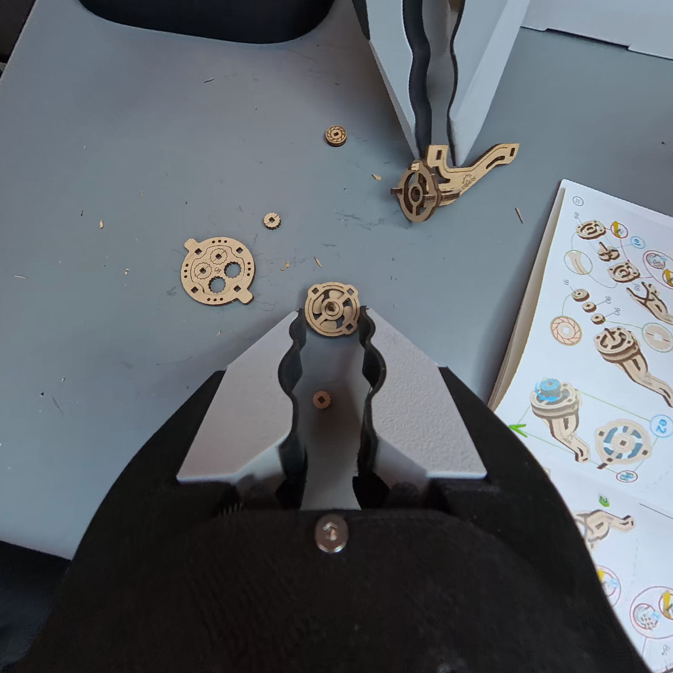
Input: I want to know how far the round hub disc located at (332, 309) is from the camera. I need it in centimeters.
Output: I'd estimate 15.0 centimeters.
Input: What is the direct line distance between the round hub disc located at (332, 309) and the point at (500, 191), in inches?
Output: ~4.9 inches
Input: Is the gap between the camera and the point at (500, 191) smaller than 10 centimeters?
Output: no
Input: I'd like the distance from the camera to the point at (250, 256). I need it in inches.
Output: Maybe 6.3 inches.
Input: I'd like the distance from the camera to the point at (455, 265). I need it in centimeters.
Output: I'd estimate 16.1 centimeters.
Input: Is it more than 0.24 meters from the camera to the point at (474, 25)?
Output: no
